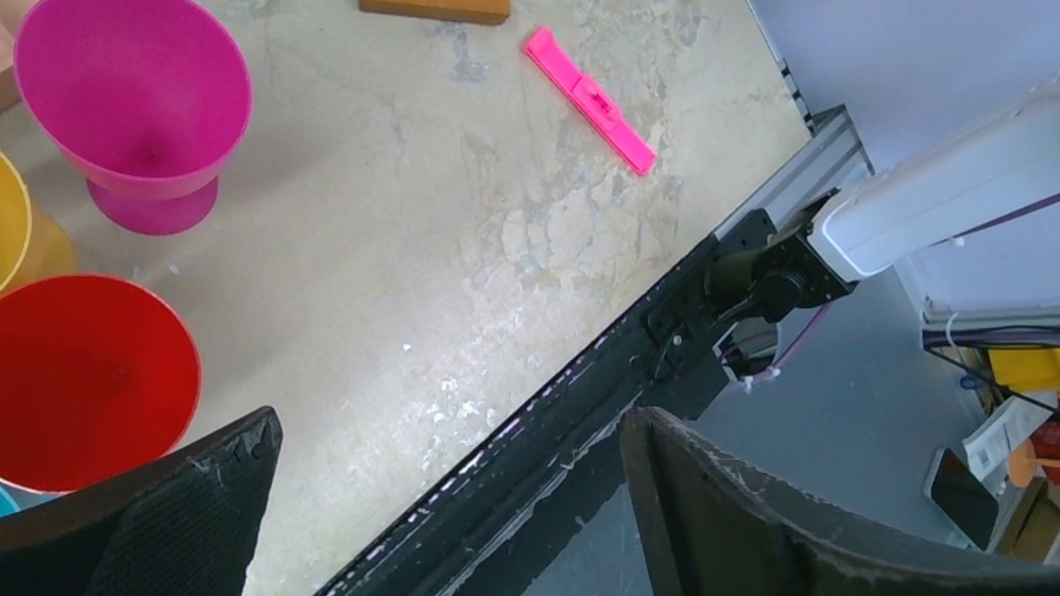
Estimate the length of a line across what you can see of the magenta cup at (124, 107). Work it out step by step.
Physical size ≈ 9.4 cm
Edge pixels: (62, 151), (229, 33)
Size in the image = √((229 − 62)² + (151 − 33)²) = 204 px
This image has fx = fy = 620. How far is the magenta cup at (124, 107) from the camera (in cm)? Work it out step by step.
Distance = focal length × physical size ÷ size in the image = 620 × 9.4 ÷ 204 = 28.6 cm
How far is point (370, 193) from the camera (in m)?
0.460
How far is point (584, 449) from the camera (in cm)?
52.6
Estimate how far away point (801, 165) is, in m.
0.679
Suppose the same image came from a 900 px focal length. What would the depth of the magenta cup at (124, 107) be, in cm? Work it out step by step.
Distance = focal length × physical size ÷ size in the image = 900 × 9.4 ÷ 204 = 41.5 cm
